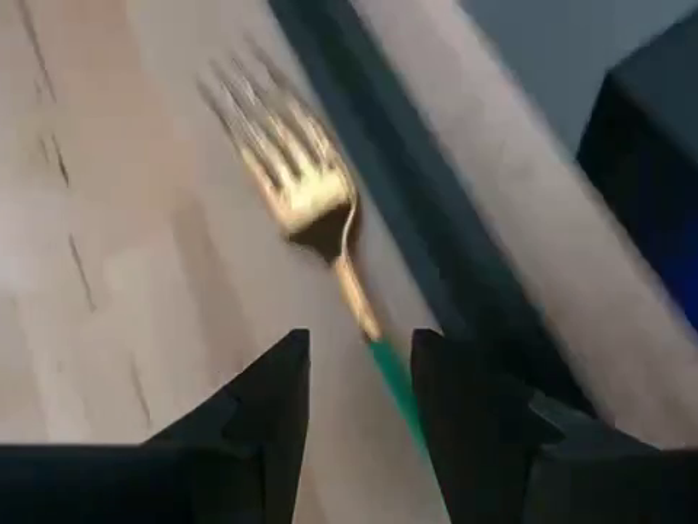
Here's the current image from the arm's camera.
How far does point (128, 470) lie from the point of view of this shot? Answer in a sentence. Answer: The scene depth at point (128, 470) is 0.033 metres.
quick q: point (19, 40) under 0.4 metres from the cam? Answer yes or no. Answer: yes
camera to point (105, 232) distance pls
Answer in a sentence. Answer: From where the picture was taken, point (105, 232) is about 0.160 metres away.
Point (598, 255) closer than point (229, 166)? Answer yes or no. Answer: yes
Need to know if point (640, 291) is further from the camera than point (374, 367). Answer yes or no. Answer: no
Now find how far point (105, 232) is from point (598, 255). Answer in a sentence. Answer: From point (598, 255) to point (105, 232) it is 0.150 metres.
